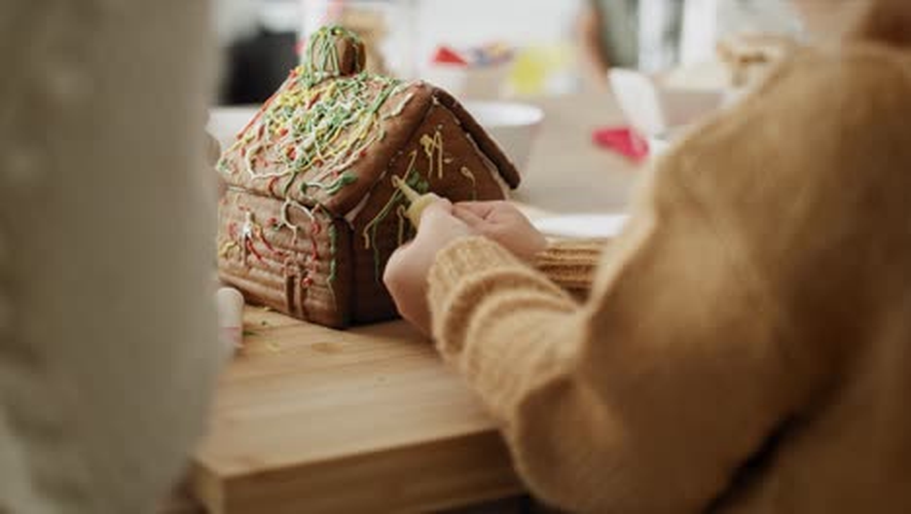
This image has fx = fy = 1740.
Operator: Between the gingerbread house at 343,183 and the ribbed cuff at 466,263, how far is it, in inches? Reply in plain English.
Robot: Looks like 5.5 inches.
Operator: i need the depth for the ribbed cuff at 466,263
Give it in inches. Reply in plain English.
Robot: It's roughly 41.9 inches from the lens.
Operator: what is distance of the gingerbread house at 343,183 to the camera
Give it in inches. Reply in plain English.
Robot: Around 45.8 inches.
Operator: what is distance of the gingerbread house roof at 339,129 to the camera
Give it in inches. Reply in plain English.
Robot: 47.5 inches from the camera.
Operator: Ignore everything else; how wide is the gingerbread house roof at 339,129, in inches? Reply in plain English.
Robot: I'd put it at 6.7 inches.
